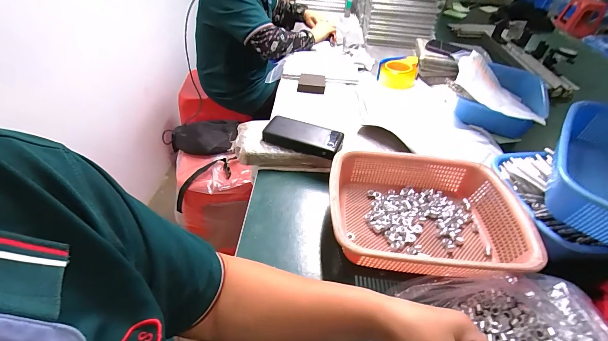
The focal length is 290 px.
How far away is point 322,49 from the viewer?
3.283ft

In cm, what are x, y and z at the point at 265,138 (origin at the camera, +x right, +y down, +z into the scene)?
(-7.5, -6.3, 56.3)

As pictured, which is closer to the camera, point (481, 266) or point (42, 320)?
point (42, 320)

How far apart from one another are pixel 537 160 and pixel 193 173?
85.9 centimetres

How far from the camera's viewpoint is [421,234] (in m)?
0.475

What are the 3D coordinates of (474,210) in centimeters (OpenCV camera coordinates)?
(30.8, 7.2, 51.5)

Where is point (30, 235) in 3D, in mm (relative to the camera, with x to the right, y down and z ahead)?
(-144, 34, 150)

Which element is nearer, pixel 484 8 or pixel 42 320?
pixel 42 320

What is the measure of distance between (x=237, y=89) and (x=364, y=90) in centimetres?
52.1

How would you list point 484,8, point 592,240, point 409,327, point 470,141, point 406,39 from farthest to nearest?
point 484,8, point 406,39, point 470,141, point 592,240, point 409,327

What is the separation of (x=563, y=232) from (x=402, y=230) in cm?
22.6

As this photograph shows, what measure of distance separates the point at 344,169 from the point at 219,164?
50.4 centimetres

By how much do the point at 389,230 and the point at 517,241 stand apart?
0.181 metres

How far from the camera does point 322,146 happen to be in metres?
0.547

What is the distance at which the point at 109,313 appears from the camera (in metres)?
0.189

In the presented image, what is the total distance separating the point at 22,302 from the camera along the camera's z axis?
13.3cm

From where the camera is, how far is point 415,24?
1.050m

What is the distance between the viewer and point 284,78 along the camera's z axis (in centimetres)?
83.4

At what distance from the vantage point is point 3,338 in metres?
0.123

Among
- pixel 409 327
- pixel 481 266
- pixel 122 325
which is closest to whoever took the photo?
pixel 122 325

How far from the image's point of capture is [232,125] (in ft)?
3.275

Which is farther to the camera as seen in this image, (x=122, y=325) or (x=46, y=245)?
(x=122, y=325)

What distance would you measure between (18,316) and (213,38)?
0.991 metres
